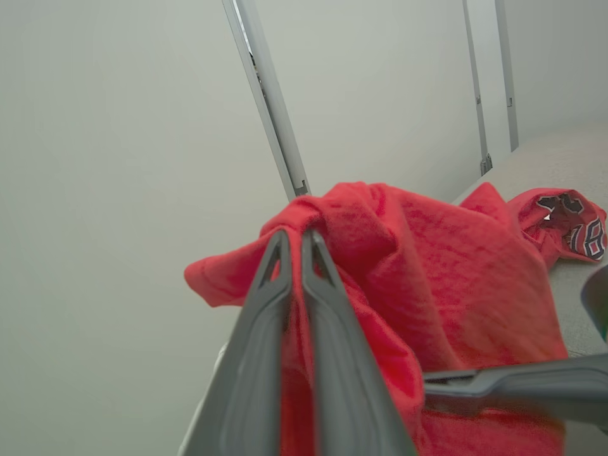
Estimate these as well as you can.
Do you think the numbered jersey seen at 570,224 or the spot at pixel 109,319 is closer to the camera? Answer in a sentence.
Depth-wise, of the numbered jersey seen at 570,224 and the spot at pixel 109,319, the nearer is the numbered jersey seen at 570,224.

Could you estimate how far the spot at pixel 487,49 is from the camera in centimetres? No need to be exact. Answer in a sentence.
The estimated depth of the spot at pixel 487,49 from the camera is 120 centimeters.

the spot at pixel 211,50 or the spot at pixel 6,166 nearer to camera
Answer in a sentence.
Between the spot at pixel 211,50 and the spot at pixel 6,166, the one closer to the camera is the spot at pixel 6,166.

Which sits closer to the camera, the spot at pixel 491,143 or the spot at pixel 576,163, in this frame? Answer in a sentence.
Of the spot at pixel 491,143 and the spot at pixel 576,163, the shallower in depth is the spot at pixel 576,163.

